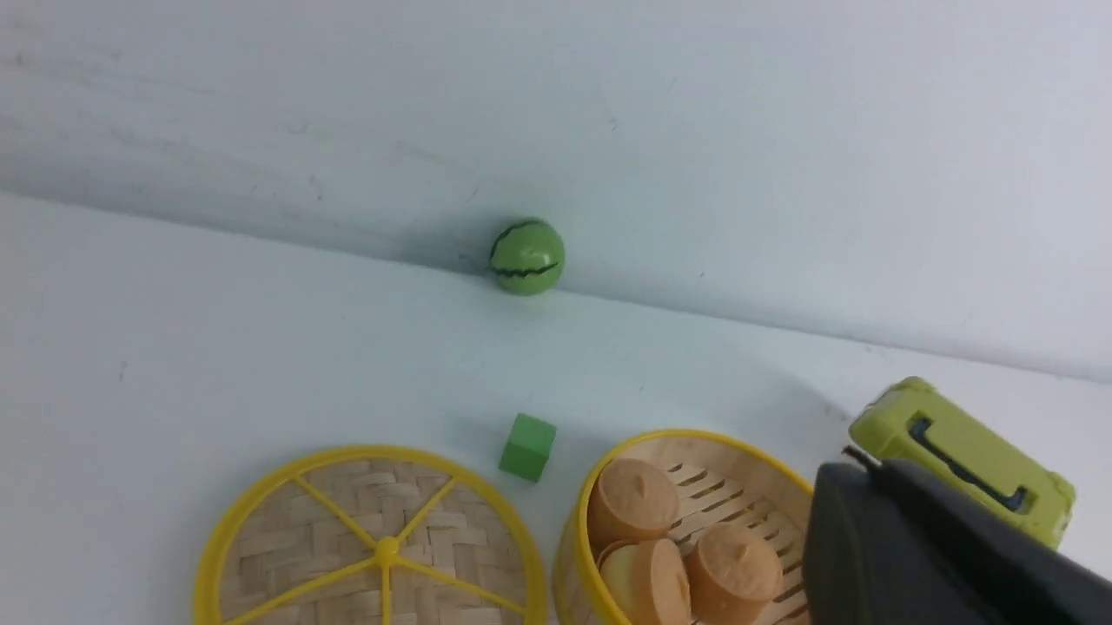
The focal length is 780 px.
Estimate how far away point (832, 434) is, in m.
0.785
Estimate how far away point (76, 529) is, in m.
0.499
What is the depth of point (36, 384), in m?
0.570
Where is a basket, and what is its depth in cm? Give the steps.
Location: (372, 539)
Opposite edges: (213, 535), (528, 535)
Span in the image = 528 - 213 = 315 px
Actual span ≈ 21.0 cm
Depth = focal length × actual span / span in the image = 780 × 21.0 / 315 = 52.0 cm
